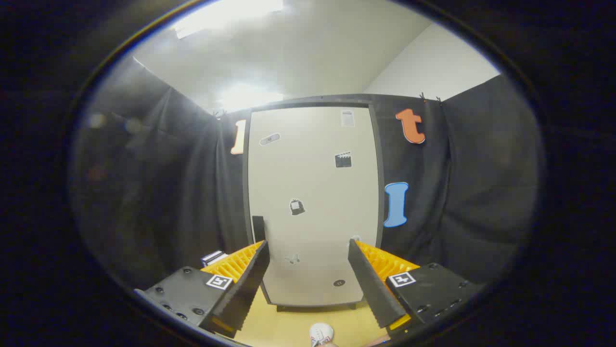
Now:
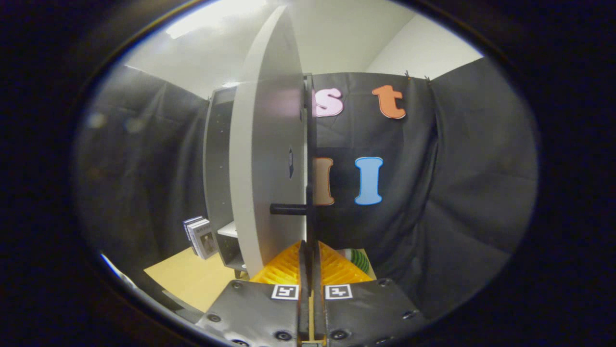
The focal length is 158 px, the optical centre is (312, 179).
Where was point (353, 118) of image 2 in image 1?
[380, 144]
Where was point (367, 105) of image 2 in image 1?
[391, 132]
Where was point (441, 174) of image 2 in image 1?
[454, 192]
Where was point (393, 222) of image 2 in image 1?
[416, 238]
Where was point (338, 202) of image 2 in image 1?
hidden
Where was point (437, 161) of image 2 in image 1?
[451, 180]
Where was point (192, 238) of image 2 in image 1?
hidden
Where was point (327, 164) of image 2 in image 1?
hidden
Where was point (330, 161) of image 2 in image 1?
hidden
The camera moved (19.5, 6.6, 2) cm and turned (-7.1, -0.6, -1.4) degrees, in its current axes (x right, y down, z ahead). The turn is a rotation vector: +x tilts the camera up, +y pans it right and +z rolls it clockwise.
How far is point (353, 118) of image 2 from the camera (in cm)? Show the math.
In image 1: (380, 144)
Lens distortion: too large to triangulate
Depth: about 82.3 cm
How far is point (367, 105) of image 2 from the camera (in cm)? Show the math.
In image 1: (391, 132)
Lens distortion: too large to triangulate
Depth: about 79.6 cm
